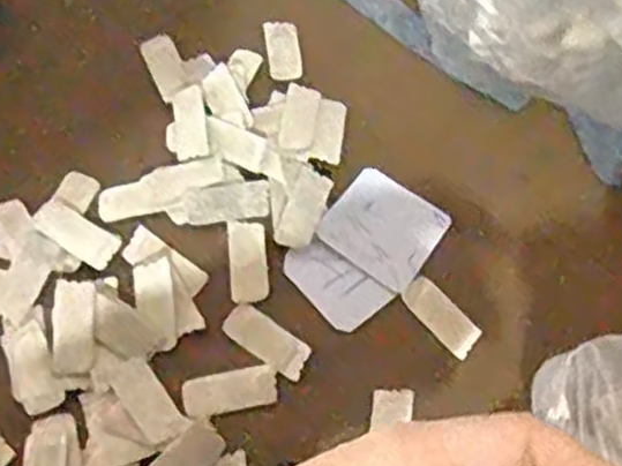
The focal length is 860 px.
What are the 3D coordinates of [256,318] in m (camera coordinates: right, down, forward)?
(-0.025, 0.040, 0.404)

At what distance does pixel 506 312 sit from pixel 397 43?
0.162m

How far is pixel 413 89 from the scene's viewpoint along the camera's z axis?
0.457m

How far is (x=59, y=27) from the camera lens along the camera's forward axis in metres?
0.516

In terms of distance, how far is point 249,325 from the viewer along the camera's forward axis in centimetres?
40.2

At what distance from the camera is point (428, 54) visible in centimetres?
46.3

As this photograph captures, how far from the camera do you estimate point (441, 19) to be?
446 millimetres

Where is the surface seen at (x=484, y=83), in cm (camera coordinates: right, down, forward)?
(9.3, -8.0, 45.5)

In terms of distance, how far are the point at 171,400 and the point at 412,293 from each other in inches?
4.74

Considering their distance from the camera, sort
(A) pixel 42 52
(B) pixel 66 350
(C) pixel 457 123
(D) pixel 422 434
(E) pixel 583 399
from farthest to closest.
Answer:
(A) pixel 42 52 → (C) pixel 457 123 → (B) pixel 66 350 → (E) pixel 583 399 → (D) pixel 422 434

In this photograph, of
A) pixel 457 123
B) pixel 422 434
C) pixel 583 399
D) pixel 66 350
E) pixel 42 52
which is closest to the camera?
pixel 422 434

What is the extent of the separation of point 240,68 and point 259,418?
0.591 ft

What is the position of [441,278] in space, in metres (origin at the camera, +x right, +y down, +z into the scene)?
(0.063, 0.022, 0.413)

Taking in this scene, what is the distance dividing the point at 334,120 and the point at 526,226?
112 mm

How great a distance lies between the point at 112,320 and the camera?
0.393 metres

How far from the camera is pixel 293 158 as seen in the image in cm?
43.1

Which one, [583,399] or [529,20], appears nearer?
[583,399]

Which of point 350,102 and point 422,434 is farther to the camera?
point 350,102

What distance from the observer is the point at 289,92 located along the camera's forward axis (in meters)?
0.449

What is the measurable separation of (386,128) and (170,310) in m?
0.143

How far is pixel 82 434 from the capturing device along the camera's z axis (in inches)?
14.83

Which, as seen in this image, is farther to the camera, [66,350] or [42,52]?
[42,52]

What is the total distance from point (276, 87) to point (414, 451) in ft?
0.804
